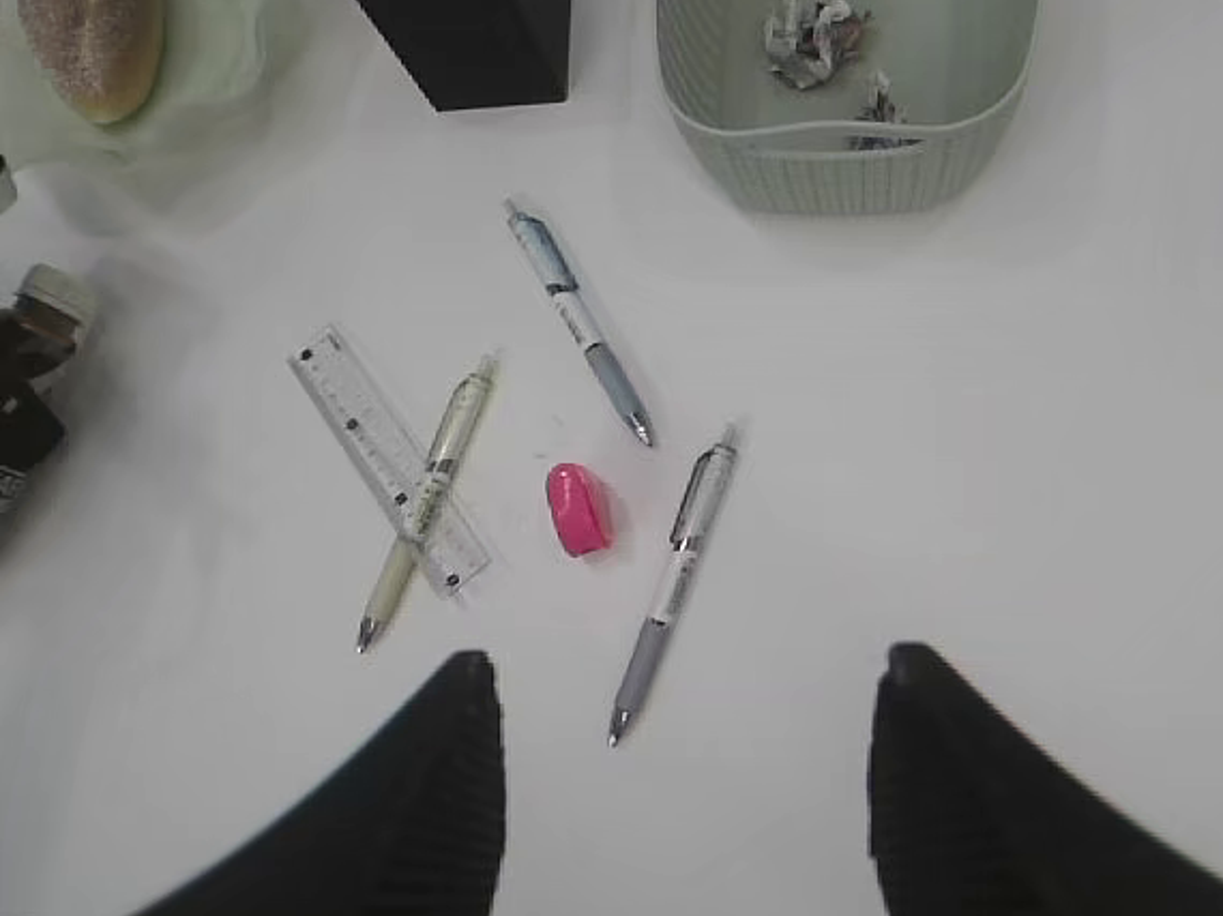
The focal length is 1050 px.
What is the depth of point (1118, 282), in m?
0.47
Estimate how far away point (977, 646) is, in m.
0.44
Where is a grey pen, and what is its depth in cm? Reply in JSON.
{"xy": [541, 249], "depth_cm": 51.6}
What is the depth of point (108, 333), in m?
0.56
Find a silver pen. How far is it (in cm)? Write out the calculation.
Position in the image: (709, 485)
Edges: (610, 744), (730, 425)
Size in the image = √((730 - 610)² + (744 - 425)²) = 341 px
Physical size ≈ 15.0 cm
Distance from the camera = focal length × physical size / size in the image = 1050 × 15.0 / 341 = 46.2 cm
